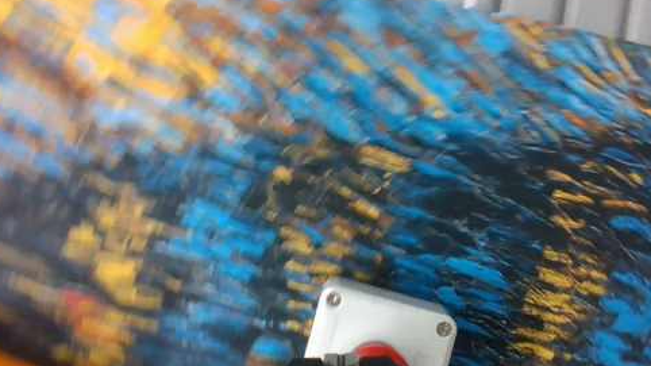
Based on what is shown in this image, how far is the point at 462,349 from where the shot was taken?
37.2 cm

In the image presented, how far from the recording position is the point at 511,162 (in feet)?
1.22

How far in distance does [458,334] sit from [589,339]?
0.266 feet

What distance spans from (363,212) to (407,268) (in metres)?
0.04

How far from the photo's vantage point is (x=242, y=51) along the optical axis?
37.7 centimetres

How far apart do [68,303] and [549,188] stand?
302 mm

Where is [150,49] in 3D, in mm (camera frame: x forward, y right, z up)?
(379, -106, 81)

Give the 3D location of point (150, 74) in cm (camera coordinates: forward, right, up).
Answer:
(37.9, -10.6, 6.6)

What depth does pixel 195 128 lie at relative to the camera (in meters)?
0.38

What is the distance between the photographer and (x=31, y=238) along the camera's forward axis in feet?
1.24

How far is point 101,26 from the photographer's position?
38.0cm

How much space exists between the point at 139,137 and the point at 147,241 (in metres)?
0.06

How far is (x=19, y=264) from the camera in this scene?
0.38m

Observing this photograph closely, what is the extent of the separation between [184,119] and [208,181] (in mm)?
41

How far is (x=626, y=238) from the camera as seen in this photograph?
1.213 ft

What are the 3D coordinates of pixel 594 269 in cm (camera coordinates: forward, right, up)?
(37.0, 16.7, -5.3)

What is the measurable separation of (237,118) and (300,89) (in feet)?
0.14

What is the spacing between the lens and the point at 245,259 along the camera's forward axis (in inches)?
14.81
